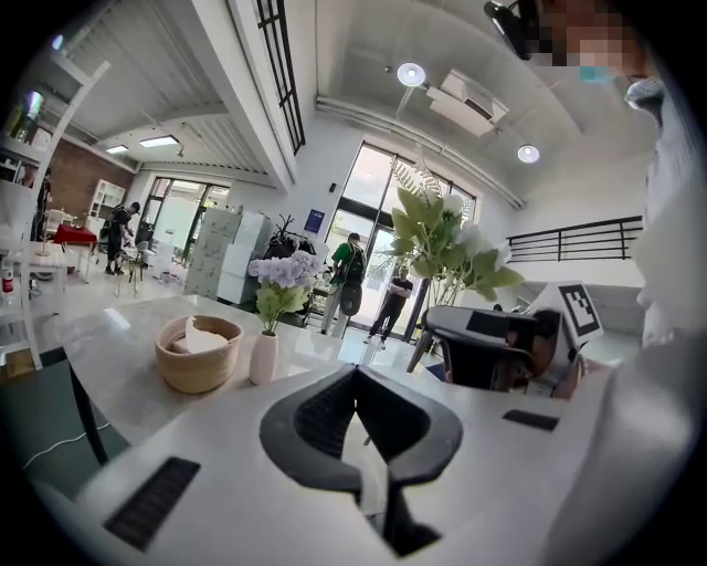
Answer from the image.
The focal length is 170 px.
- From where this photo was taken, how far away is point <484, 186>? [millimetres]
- approximately 3711 mm
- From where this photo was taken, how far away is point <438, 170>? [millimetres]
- approximately 3745 mm
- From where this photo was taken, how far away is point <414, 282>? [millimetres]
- approximately 3955 mm
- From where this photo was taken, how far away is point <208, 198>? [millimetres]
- approximately 3142 mm
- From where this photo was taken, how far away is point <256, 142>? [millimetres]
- approximately 1616 mm
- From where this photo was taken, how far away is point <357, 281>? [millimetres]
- approximately 2459 mm
